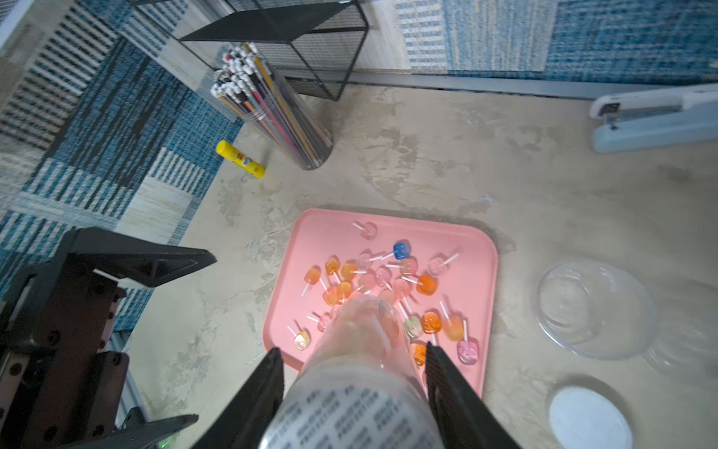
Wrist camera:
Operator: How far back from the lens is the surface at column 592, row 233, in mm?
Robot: 260mm
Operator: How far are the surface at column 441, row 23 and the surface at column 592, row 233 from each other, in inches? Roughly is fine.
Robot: 12in
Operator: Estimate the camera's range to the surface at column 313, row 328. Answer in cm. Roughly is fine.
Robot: 37cm
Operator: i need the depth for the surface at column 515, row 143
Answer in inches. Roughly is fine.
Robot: 13in
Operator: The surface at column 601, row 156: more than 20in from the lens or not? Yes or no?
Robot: no
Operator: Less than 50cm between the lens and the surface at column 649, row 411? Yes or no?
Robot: yes
